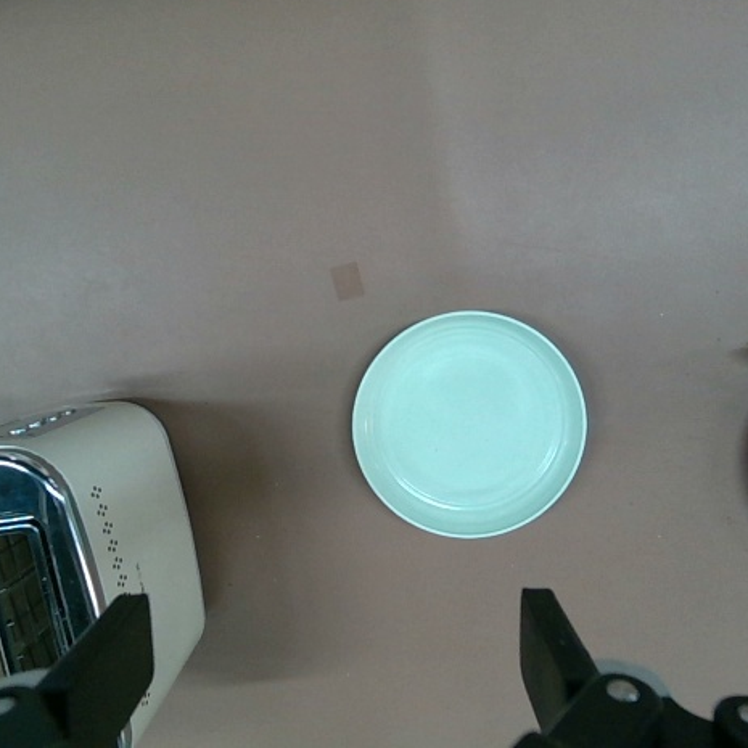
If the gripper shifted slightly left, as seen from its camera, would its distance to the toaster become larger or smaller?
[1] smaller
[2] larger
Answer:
[1] smaller
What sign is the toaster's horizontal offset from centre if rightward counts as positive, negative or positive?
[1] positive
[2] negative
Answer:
[2] negative
